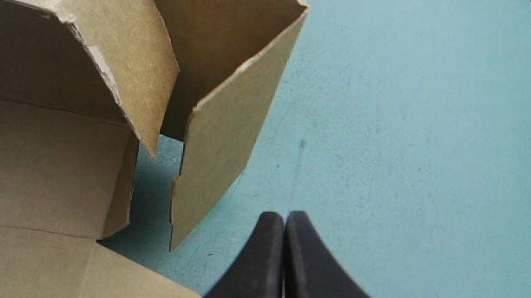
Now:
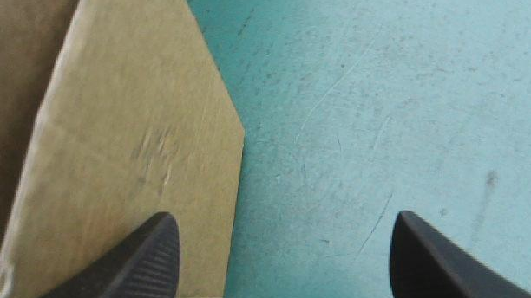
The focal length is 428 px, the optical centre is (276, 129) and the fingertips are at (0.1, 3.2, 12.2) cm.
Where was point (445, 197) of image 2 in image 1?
[278, 157]
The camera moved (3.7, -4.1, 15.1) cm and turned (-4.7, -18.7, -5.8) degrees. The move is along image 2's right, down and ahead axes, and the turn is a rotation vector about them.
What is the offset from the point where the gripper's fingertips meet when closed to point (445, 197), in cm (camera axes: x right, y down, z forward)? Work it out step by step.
Same point in image 1: (278, 157)
Lens distortion: small
With the camera's turn undone = (278, 157) rotated by (4.7, 18.7, 5.8) degrees = (422, 130)
Shift in y = 130 - 197 = -67 px
Pixels from centre = 130 - 129 = 1 px
Depth = (focal length * move down - pixels from centre * move ahead) / shift = (428 * (-4.1) - 1 * 15.1) / (-67) = (-1754.8 - 15.1) / (-67) = -1769.9 / (-67) = 26.4 cm
Right of the camera = (x - centre x) * depth / focal length = (445 - 276) * 26.4 / 428 = 10.4 cm
Down from the camera = (y - centre y) * depth / focal length = (197 - 129) * 26.4 / 428 = 4.2 cm
Offset = (right, down, depth) - fingertips = (10.4, 4.2, 26.4) - (0.1, 3.2, 12.2) = (10.3, 1.0, 14.2) cm
Between the fingers? no
